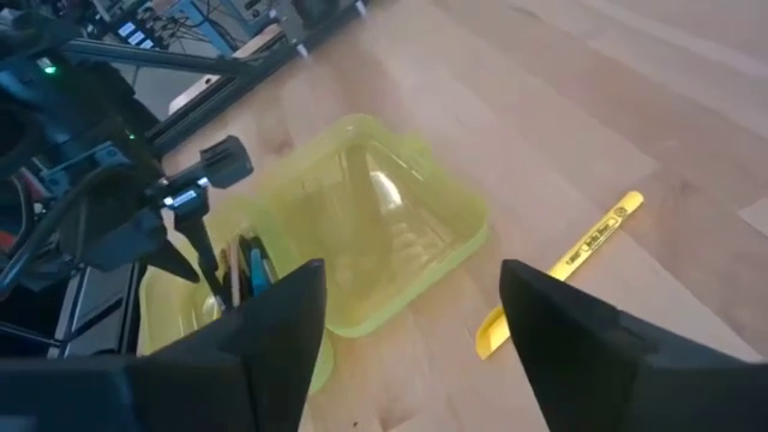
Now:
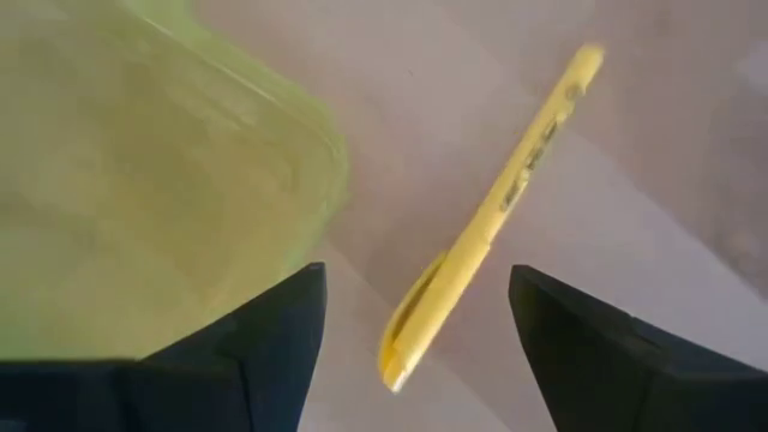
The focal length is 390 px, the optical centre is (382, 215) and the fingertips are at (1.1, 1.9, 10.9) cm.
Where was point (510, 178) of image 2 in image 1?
[575, 248]
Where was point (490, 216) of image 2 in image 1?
[560, 266]
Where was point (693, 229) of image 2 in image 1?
[702, 299]
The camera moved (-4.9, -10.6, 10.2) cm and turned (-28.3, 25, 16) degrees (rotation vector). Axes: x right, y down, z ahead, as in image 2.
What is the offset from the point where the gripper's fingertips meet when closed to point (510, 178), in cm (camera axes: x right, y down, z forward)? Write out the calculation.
Same point in image 1: (575, 248)
Lens distortion: small
Corrected for the turn = (575, 248) rotated by (28.3, -25, -16) degrees = (373, 20)
Parallax in y = 20 - 178 = -158 px
Pixels from centre = 20 - 215 = -195 px
Depth = (focal length * move down - pixels from centre * move ahead) / parallax = (390 * (-10.6) - (-195) * 10.2) / (-158) = (-4134 - (-1989)) / (-158) = -2145 / (-158) = 13.6 cm
Right of the camera = (x - centre x) * depth / focal length = (510 - 382) * 13.6 / 390 = 4.5 cm
Down from the camera = (y - centre y) * depth / focal length = (178 - 215) * 13.6 / 390 = -1.3 cm
Offset = (right, down, depth) - fingertips = (4.5, -1.3, 13.6) - (1.1, 1.9, 10.9) = (3.4, -3.2, 2.7) cm
Between the fingers? no
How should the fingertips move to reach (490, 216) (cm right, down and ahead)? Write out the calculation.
Same point in image 1: (560, 266)
Lens distortion: small
Corrected for the turn = (560, 266) rotated by (28.3, -25, -16) degrees = (363, 42)
Parallax in y = 42 - 216 = -174 px
Pixels from centre = 42 - 215 = -173 px
Depth = (focal length * move down - pixels from centre * move ahead) / parallax = (390 * (-10.6) - (-173) * 10.2) / (-174) = (-4134 - (-1764.6)) / (-174) = -2369.4 / (-174) = 13.6 cm
Right of the camera = (x - centre x) * depth / focal length = (490 - 382) * 13.6 / 390 = 3.8 cm
Down from the camera = (y - centre y) * depth / focal length = (216 - 215) * 13.6 / 390 = 0.0 cm
Offset = (right, down, depth) - fingertips = (3.8, 0.0, 13.6) - (1.1, 1.9, 10.9) = (2.7, -1.9, 2.7) cm
Between the fingers? no
